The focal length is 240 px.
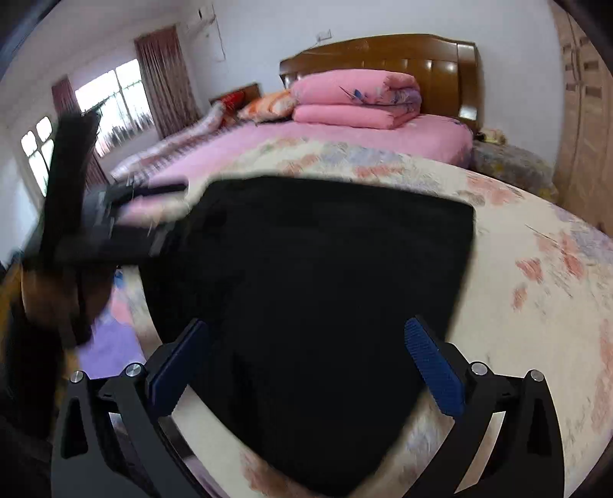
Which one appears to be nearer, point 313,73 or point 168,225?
point 168,225

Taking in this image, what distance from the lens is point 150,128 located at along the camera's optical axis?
2752 millimetres

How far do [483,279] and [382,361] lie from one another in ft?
0.48

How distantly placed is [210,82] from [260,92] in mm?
1198

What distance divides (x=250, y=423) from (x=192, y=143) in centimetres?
277.1

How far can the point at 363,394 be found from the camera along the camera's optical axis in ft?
0.49

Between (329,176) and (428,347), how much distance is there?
0.40 meters

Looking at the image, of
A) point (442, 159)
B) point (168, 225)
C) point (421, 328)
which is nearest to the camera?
point (421, 328)

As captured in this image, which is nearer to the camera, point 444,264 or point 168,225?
point 168,225

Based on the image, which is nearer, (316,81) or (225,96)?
(316,81)

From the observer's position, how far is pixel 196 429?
14.5 cm

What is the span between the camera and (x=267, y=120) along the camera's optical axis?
1.48 meters

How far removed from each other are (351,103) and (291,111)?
488mm

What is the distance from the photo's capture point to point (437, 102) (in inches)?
41.93

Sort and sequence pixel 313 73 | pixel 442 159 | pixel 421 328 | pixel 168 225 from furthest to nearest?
pixel 313 73
pixel 442 159
pixel 168 225
pixel 421 328

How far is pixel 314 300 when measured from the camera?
0.21 meters

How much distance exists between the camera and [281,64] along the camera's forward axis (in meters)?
1.74

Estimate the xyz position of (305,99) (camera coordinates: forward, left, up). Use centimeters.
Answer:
(116.6, 1.3, 90.7)

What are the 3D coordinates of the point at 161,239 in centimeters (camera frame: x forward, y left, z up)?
(14.4, 10.3, 1.1)

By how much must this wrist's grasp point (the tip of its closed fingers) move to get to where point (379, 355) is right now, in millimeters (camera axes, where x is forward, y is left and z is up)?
(38, -55, -43)

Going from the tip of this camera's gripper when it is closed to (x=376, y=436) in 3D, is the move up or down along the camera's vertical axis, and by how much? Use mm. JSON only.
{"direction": "down", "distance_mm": 89}

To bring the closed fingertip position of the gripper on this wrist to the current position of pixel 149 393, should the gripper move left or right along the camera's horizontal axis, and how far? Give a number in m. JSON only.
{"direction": "left", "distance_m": 0.053}

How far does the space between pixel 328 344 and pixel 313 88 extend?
1344 millimetres

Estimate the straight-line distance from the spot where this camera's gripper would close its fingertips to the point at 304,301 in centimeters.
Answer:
8.0

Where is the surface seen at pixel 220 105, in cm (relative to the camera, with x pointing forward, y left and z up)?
(238.5, 109.5, 186.4)

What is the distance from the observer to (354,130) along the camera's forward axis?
1.01 meters

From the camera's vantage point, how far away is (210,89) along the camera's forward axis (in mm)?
2722
